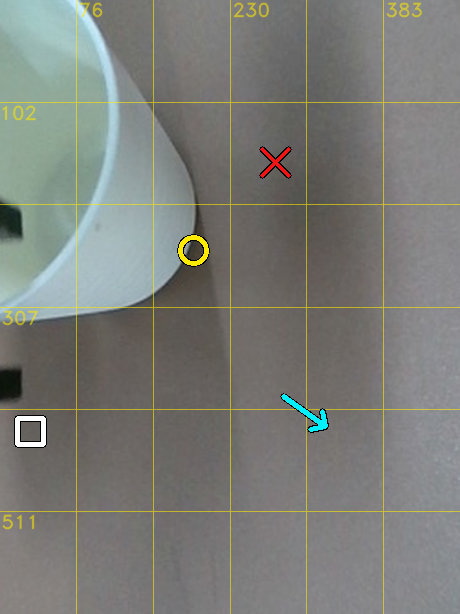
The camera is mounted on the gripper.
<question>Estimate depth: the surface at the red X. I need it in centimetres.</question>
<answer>about 20.4 cm</answer>
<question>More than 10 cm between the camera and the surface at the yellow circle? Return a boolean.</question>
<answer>true</answer>
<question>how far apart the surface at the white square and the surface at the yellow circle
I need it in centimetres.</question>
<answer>about 7.6 cm</answer>
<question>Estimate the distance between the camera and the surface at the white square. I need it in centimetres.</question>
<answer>about 21.8 cm</answer>
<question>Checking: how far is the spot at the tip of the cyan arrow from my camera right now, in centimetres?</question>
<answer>about 19.5 cm</answer>
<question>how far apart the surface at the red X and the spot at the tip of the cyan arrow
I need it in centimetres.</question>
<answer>about 7.6 cm</answer>
